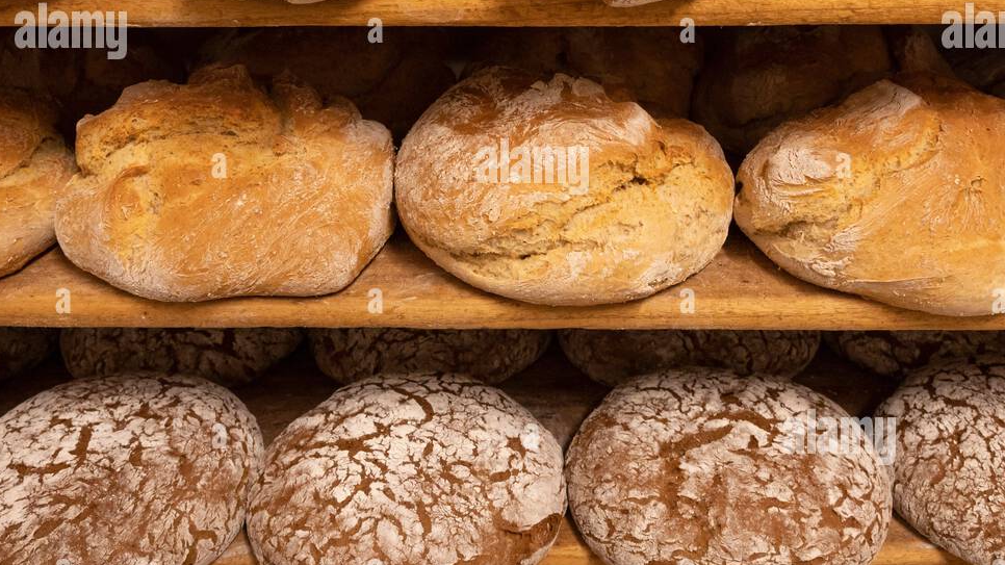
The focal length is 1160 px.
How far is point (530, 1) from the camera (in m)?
0.76
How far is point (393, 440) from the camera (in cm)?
90.9
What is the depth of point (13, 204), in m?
0.86
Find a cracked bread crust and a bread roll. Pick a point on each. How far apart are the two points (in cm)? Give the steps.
Cracked bread crust: at (550, 213), depth ≈ 81.2 cm
Bread roll: at (926, 201), depth ≈ 81.2 cm
Difference in the image plane ≈ 26.4 cm
Depth difference = 81.2 - 81.2 = 0.0 cm
Total distance = √(difference in the image plane² + depth difference²) = √(26.4² + 0.0²) = 26.4 cm
